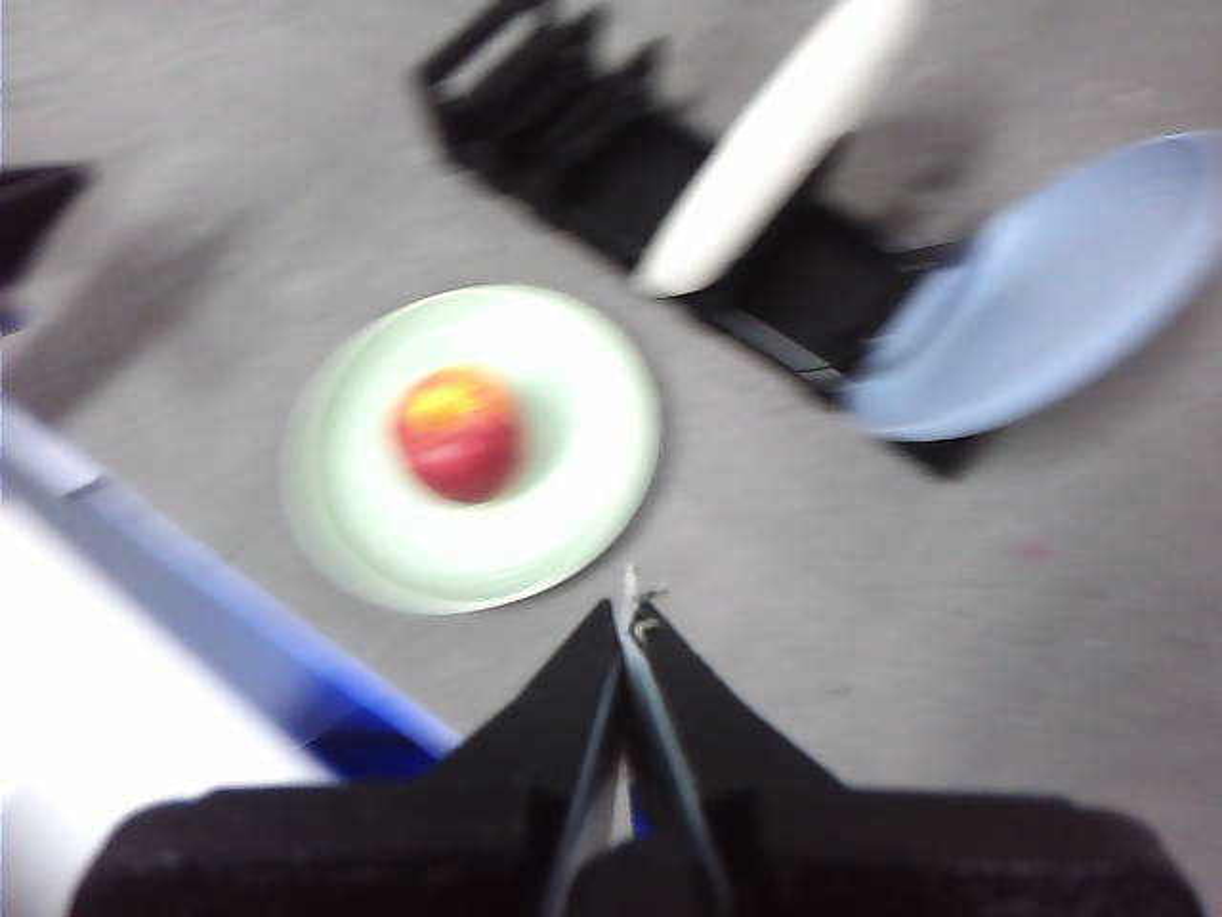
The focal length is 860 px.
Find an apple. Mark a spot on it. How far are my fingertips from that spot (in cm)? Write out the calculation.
Where the fingertips would meet: pixel (625, 622), depth ≈ 13.4 cm
Apple: pixel (461, 432), depth ≈ 44.3 cm
Forward = object depth - fingertip depth = 44.3 - 13.4 = 30.9 cm
Right of the fingertips ≈ -8.5 cm
Down from the fingertips ≈ -3.8 cm
Straight-line distance = √(forward² + right² + down²) = √(30.9² + (-8.5)² + (-3.8)²) = 32.3 cm
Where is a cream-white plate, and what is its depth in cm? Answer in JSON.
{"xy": [774, 144], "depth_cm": 37.3}
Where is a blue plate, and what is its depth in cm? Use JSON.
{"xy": [1070, 287], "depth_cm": 43.7}
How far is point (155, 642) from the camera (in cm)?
47.2
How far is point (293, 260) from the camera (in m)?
0.568
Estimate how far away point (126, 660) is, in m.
0.467
